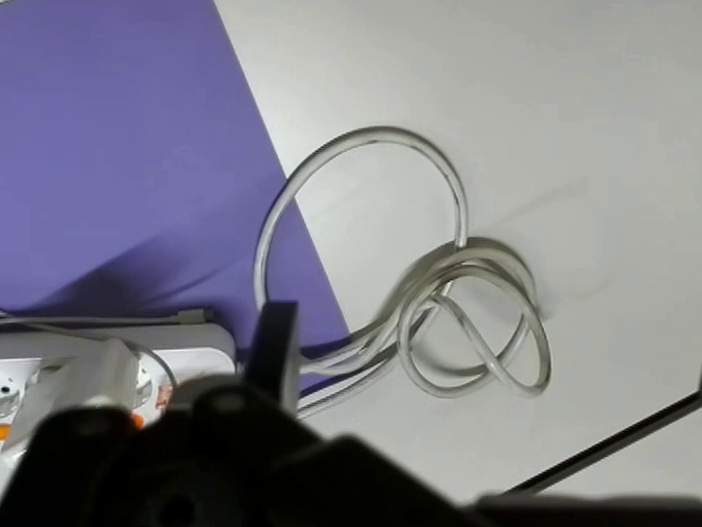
- Distance of the purple sheet at [52, 141] relative to the white adapter at [75, 390]?
- 16 centimetres
- What is the depth value of the white adapter at [75, 390]?
- 45 centimetres
- Determine the distance from point [105, 461] to point [305, 248].
- 44 centimetres
- Camera-to-purple sheet at [52, 141] range?
- 48 centimetres
- Out of point [556, 353] and point [426, 37], which is closer in?
- point [426, 37]
- Find the depth of point [105, 461].
- 10 centimetres
- Does point [676, 392] lie farther from the camera than point [305, 248]? Yes or no?
- yes
- Let me know the depth of point [65, 373].
- 48 centimetres
